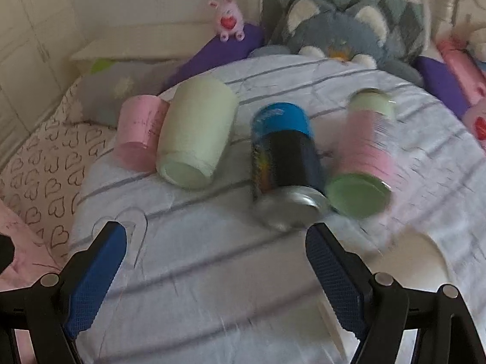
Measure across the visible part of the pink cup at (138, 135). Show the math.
Physical span ≈ 8.9 cm
Endpoints: (131, 169), (147, 95)
Apparent span = √((147 - 131)² + (169 - 95)²) = 76 px
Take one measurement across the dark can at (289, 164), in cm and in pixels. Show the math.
Physical span ≈ 6.1 cm
Endpoints: (252, 171), (319, 160)
Apparent span = √((319 - 252)² + (171 - 160)²) = 68 px
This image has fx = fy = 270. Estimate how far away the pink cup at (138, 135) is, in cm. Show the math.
Depth = focal length × physical span / apparent span = 270 × 8.9 / 76 = 31.6 cm
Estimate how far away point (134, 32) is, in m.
1.475
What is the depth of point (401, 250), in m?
0.145
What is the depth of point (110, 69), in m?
1.146
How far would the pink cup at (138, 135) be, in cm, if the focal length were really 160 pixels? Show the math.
Depth = focal length × physical span / apparent span = 160 × 8.9 / 76 = 18.7 cm
